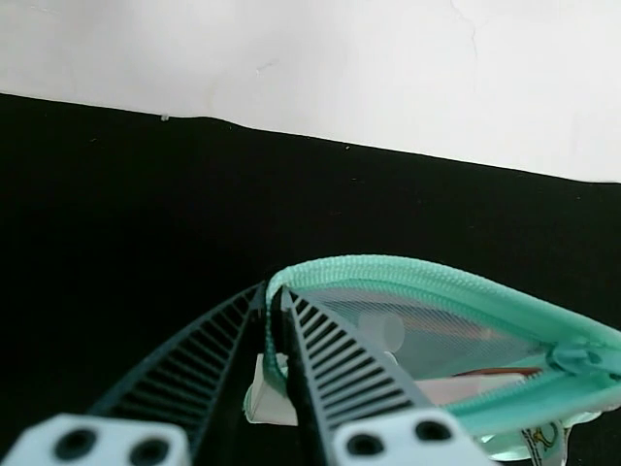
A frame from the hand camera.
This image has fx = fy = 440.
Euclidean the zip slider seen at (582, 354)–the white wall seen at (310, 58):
20.7 centimetres.
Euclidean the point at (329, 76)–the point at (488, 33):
10.9 centimetres.
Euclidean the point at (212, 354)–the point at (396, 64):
22.9 centimetres.
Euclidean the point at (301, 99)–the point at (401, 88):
6.4 centimetres.
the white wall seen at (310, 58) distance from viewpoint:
26.4 centimetres.
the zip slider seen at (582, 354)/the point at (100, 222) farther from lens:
The point at (100, 222).
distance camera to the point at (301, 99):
26.2 centimetres.
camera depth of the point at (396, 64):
27.3 centimetres.
